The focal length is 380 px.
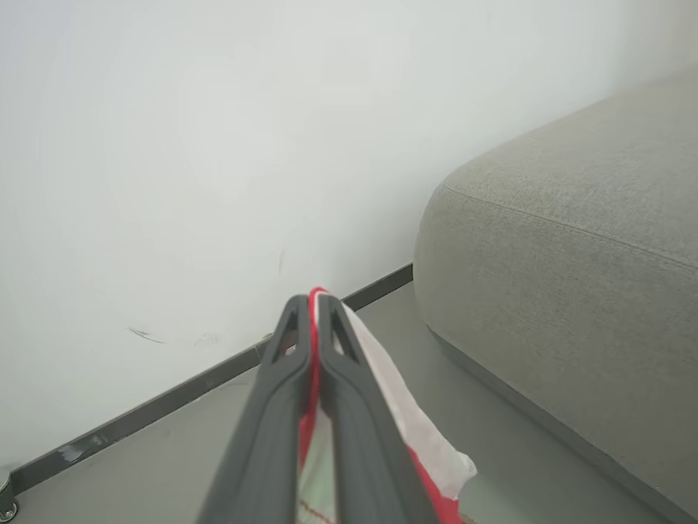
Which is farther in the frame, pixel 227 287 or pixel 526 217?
pixel 227 287

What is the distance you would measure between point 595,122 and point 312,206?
17.12 inches

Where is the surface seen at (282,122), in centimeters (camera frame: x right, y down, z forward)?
(-10.6, -22.3, 59.2)

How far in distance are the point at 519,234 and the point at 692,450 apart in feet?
0.751

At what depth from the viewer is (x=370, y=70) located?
63.4 cm

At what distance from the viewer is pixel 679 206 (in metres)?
0.324

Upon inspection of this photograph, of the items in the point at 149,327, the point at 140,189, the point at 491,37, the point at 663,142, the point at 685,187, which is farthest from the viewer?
the point at 491,37

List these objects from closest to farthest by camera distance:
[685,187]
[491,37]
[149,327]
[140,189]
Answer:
[685,187]
[140,189]
[149,327]
[491,37]

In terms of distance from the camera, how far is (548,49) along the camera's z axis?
838mm

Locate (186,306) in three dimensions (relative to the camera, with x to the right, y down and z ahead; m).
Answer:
(-0.280, 0.078, 0.630)

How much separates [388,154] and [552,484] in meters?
0.573

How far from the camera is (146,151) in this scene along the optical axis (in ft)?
1.652

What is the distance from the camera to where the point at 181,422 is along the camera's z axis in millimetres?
660

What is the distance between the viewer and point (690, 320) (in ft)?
0.962

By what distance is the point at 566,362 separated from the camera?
0.398 metres

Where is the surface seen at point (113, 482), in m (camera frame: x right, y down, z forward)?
(-0.385, 0.362, 0.581)

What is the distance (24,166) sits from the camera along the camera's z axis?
43.4 cm

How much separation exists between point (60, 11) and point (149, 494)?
2.215 feet

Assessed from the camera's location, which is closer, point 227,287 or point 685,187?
point 685,187

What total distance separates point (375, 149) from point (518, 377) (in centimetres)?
45.0

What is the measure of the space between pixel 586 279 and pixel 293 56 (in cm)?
48.8

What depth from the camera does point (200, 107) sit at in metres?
0.518

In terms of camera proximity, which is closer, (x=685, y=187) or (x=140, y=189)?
(x=685, y=187)
